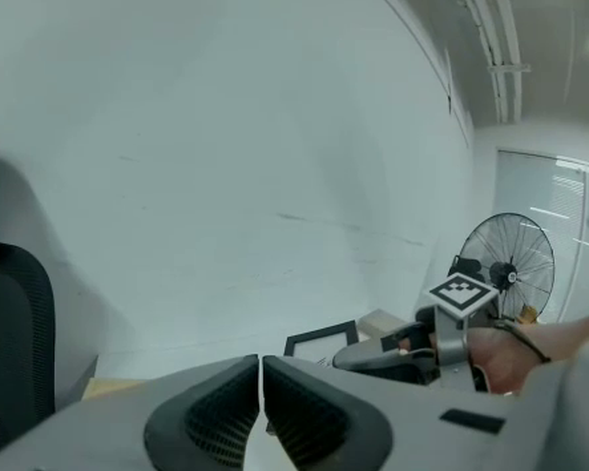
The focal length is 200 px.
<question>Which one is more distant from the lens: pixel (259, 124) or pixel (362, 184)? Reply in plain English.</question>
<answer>Of the pair pixel (259, 124) and pixel (362, 184), the one farther out is pixel (362, 184).</answer>
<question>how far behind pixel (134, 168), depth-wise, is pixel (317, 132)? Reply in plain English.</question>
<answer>The additional distance from the camera to pixel (317, 132), beyond pixel (134, 168), is 21.2 centimetres.</answer>
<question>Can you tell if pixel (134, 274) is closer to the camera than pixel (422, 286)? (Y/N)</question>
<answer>Y</answer>
